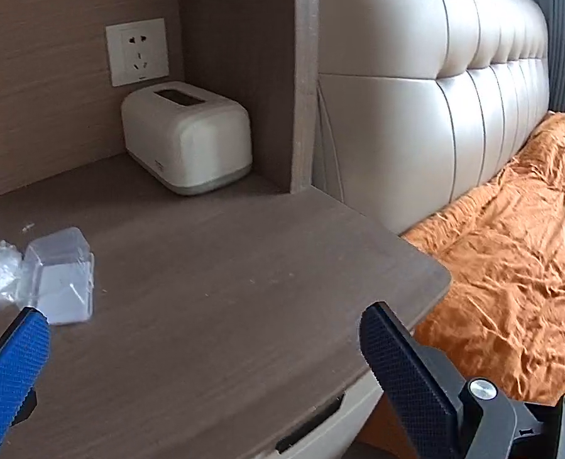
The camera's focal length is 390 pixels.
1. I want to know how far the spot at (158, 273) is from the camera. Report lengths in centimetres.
32.4 cm
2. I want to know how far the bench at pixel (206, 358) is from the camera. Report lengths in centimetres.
25.9 cm
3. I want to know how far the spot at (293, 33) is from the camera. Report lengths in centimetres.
34.1 cm
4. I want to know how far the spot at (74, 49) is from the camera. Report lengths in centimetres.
39.2 cm
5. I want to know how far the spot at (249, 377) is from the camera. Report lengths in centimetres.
25.0 cm
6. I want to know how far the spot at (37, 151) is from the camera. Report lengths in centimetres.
42.2 cm
